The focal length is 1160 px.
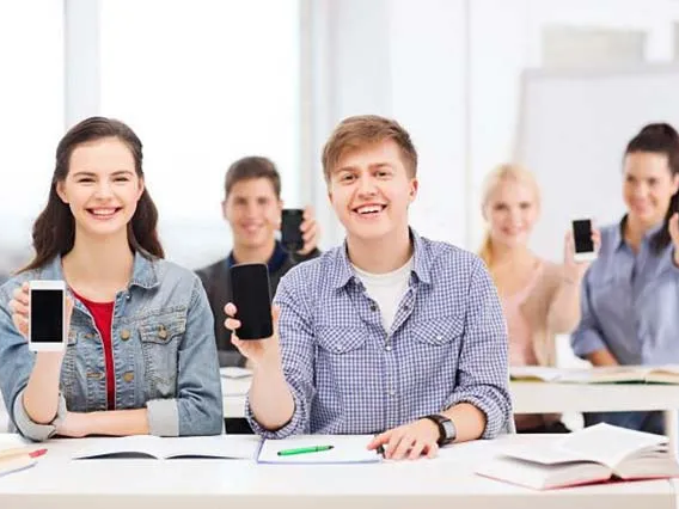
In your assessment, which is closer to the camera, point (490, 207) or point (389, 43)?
point (490, 207)

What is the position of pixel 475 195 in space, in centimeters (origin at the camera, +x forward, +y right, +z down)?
(533, 62, -27)

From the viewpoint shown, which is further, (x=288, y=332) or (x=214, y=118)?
(x=214, y=118)

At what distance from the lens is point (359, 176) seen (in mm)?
2445

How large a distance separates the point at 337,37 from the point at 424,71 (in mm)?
469

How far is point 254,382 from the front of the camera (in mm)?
2266

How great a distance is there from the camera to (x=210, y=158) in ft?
16.6

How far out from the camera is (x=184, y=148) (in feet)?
16.5

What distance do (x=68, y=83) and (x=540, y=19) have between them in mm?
2245

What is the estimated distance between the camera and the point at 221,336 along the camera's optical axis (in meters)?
3.88

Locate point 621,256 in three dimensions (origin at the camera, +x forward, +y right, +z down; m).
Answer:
(4.19, 1.02, 0.01)

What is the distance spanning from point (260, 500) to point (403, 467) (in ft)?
1.00

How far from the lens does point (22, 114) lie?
4395mm

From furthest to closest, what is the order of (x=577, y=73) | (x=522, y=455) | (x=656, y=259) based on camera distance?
1. (x=577, y=73)
2. (x=656, y=259)
3. (x=522, y=455)

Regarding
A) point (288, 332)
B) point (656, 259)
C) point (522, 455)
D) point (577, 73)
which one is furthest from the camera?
point (577, 73)

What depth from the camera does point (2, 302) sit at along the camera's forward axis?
95.7 inches

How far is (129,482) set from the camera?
188 cm

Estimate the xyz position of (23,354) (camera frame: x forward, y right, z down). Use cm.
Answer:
(239, -65, 21)

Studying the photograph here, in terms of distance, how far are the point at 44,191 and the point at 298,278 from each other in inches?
87.1

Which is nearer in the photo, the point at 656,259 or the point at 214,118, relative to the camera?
the point at 656,259

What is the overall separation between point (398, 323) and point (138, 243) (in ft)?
2.11

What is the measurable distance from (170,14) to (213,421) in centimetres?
287

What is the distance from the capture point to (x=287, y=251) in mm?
3916
